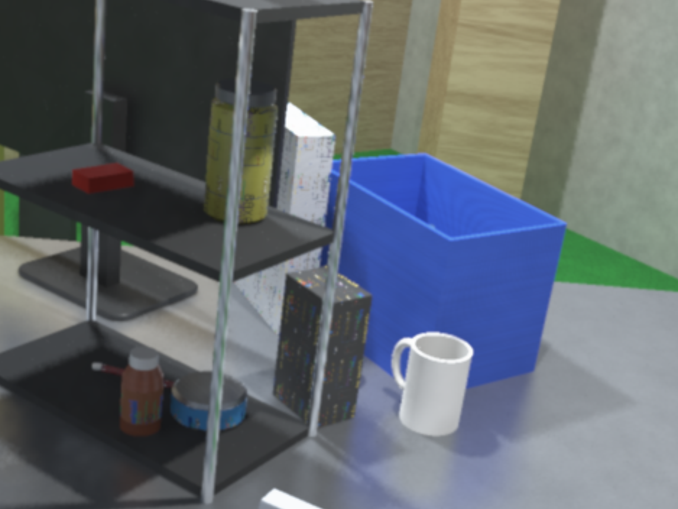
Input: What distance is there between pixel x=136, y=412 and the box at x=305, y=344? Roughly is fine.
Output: Somewhere around 8 inches.
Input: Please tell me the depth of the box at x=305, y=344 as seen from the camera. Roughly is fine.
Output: 47 inches or so.
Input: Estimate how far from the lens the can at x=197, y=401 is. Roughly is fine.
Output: The can at x=197, y=401 sits about 45 inches away.
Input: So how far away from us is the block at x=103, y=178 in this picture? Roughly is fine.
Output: It's roughly 44 inches from the lens.
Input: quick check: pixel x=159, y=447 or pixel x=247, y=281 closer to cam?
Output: Should be pixel x=159, y=447.
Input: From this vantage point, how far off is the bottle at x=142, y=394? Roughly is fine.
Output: Close to 44 inches.
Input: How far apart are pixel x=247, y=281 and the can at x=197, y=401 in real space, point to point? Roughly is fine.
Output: That's roughly 15 inches.
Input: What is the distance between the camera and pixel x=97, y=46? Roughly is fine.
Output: That's 49 inches.
